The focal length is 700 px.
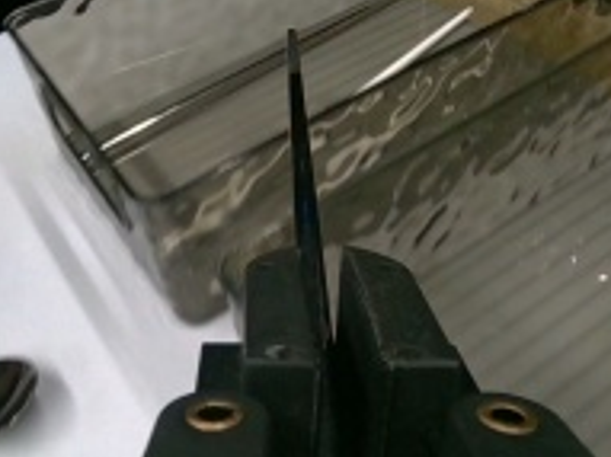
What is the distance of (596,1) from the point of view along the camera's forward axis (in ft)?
1.03

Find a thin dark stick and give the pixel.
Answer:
(295, 142)

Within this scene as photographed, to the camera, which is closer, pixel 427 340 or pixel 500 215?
pixel 427 340

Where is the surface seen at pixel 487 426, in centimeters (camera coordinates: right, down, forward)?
(1.8, 2.0, 6.9)

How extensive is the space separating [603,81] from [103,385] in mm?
232

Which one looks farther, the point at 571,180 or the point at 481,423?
the point at 571,180

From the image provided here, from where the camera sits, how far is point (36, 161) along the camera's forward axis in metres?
0.36

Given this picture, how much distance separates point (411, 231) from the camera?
0.27 m

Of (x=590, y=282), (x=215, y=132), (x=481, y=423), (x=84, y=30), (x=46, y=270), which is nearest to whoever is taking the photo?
(x=481, y=423)

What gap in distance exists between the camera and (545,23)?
11.77 inches

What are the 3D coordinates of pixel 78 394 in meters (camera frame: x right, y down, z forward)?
(-0.089, 0.066, 0.264)

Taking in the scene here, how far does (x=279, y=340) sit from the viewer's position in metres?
0.08

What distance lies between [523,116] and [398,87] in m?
0.05

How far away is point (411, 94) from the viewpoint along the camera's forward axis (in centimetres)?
27.3

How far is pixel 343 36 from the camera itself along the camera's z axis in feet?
1.36

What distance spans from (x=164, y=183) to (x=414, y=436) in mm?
281

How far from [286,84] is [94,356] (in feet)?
0.62

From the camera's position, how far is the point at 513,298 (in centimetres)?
28.2
